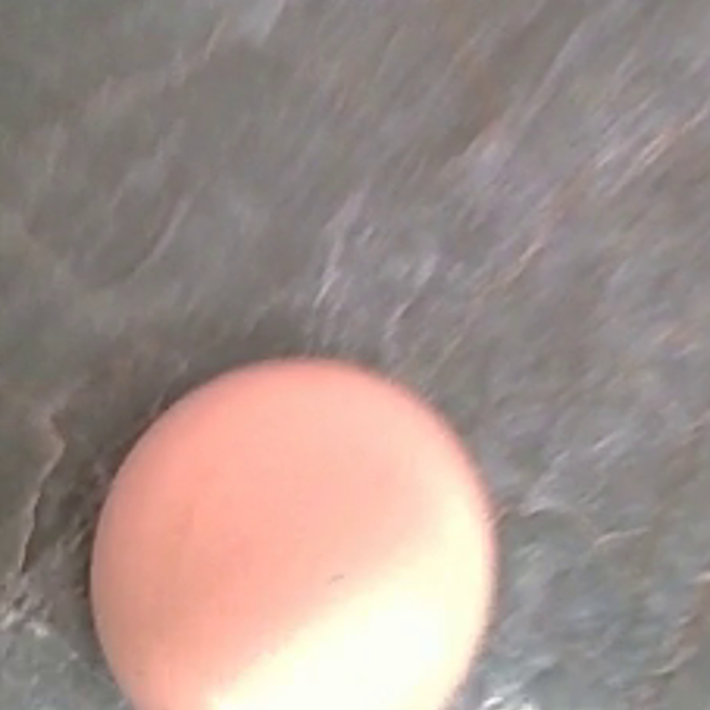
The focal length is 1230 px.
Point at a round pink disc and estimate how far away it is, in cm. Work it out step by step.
Location: (295, 570)
Edges: (92, 573), (495, 573)
Size in pixels = 495 - 92 = 403 px
Actual size ≈ 4.9 cm
Depth = focal length · actual size / size in pixels = 1230 · 4.9 / 403 = 15.0 cm
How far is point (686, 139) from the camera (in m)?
0.20
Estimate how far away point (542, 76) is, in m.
0.19
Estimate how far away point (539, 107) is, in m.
0.19
